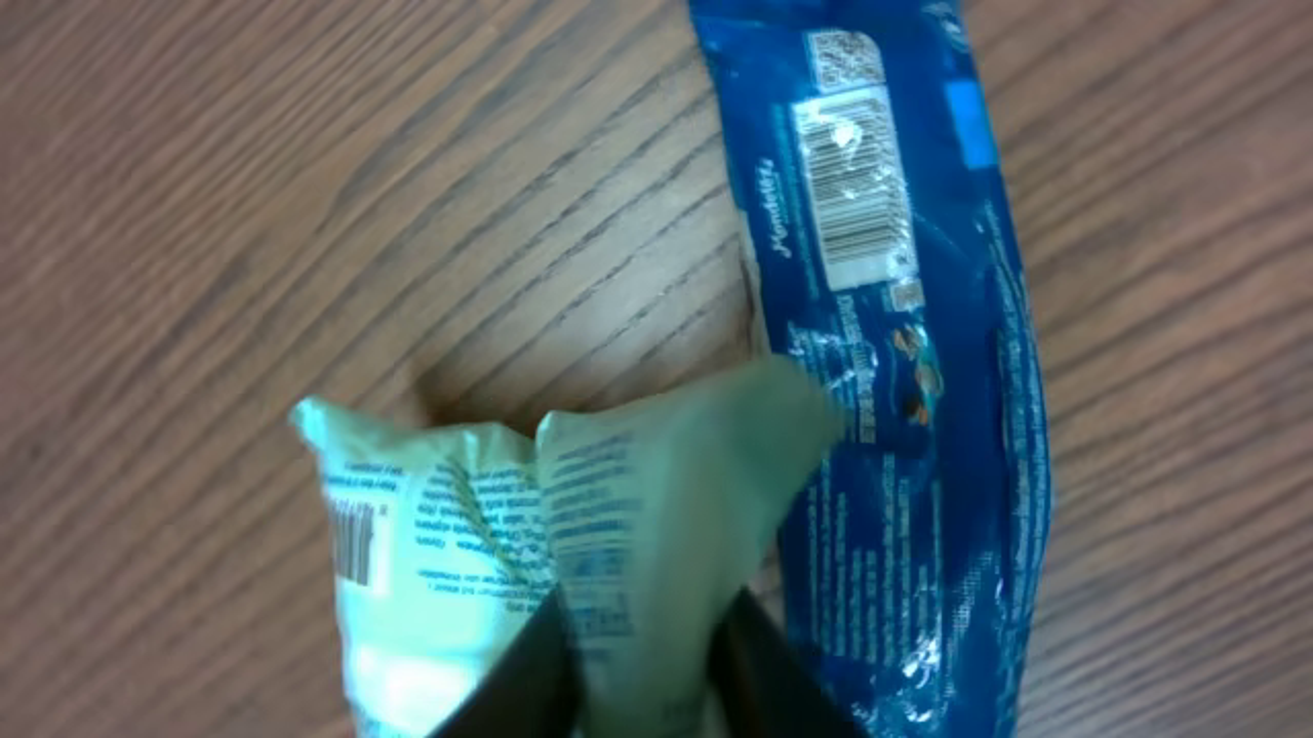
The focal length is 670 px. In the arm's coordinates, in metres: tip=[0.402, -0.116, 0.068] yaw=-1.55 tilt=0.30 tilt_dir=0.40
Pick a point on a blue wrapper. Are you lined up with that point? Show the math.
Blue wrapper: pixel (858, 140)
Going straight down, the gripper lands at: (649, 610)
Error right in the picture ≈ 0.036 m
Error up in the picture ≈ 0.073 m
Picture right, in the arm's axes = (cos(yaw), sin(yaw)) = (cos(-1.55), sin(-1.55)) = (0.021, -1.000)
Picture up, in the arm's axes = (-sin(yaw), cos(yaw)) = (1.000, 0.021)
Move = error right × picture right + error up × picture up = 0.036 × (0.021, -1.000) + 0.073 × (1.000, 0.021) = (0.074, -0.034) m
New position = tip + move = (0.402, -0.116) + (0.074, -0.034) = (0.476, -0.150) m
Distance to move = √(0.074² + (-0.034)²) = 0.081 m
Lined up (within 0.02 m)? 0.081 ≥ 0.02, so no
